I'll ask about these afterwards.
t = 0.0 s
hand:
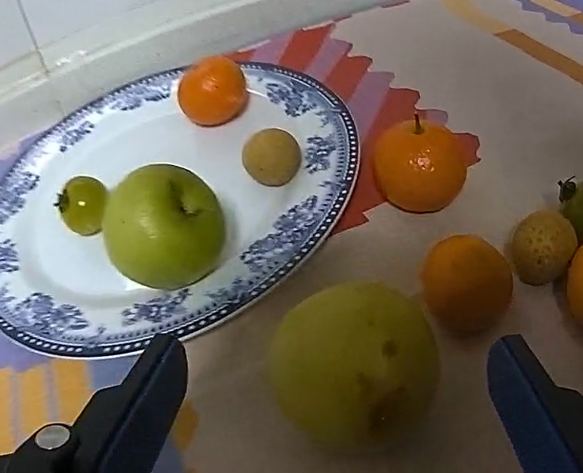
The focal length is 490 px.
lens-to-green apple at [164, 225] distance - 7 inches
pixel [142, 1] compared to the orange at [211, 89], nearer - the orange at [211, 89]
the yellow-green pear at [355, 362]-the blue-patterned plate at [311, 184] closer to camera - the yellow-green pear
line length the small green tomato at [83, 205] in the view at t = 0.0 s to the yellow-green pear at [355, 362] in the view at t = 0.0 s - 6 inches
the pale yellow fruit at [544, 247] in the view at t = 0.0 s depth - 6 inches
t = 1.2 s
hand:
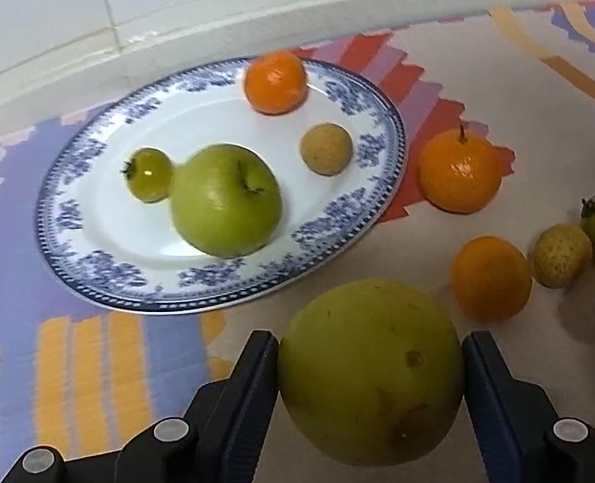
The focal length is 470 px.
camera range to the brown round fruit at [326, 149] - 9 inches
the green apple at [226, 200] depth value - 7 inches
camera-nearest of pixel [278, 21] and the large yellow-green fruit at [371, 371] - the large yellow-green fruit at [371, 371]
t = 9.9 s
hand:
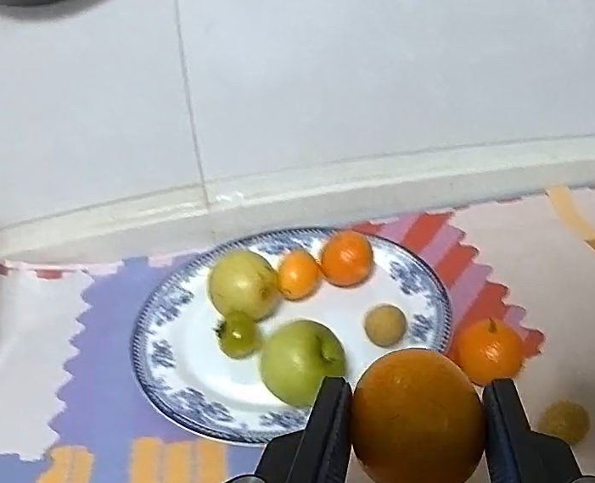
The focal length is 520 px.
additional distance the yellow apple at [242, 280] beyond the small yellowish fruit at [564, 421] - 5 inches
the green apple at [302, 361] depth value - 11 inches
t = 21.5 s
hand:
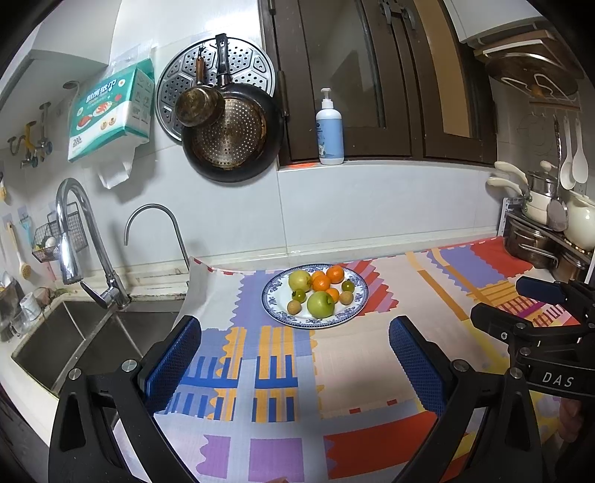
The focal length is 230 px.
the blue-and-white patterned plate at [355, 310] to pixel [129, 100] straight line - 24 inches
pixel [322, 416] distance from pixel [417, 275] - 15 inches
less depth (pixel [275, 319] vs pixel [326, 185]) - pixel [275, 319]
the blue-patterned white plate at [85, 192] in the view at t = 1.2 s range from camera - 10 inches
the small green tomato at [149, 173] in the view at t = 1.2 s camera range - 9 inches
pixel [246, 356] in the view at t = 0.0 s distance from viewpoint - 7 inches
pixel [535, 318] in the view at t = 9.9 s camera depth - 13 inches
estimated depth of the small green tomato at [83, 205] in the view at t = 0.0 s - 9 inches
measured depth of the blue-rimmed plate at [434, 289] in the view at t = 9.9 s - 14 inches
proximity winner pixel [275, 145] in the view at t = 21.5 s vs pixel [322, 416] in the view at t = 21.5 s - pixel [322, 416] in the view at t = 21.5 s
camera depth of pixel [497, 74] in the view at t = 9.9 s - 16 inches
